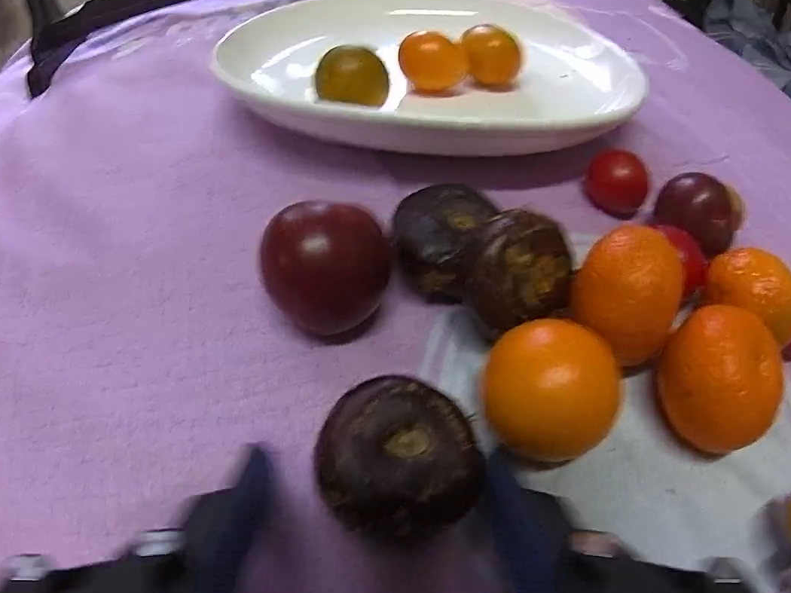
**To hold on to the smooth round orange citrus fruit at [551, 379] with a single half-width crop, which side should I cut away, right or left?
A) right
B) left**
B

**If the gripper drifted off the smooth round orange citrus fruit at [551, 379] and ended up over the dark round fruit at [401, 468], which way did it drift, left or right?
A) right
B) left**
B

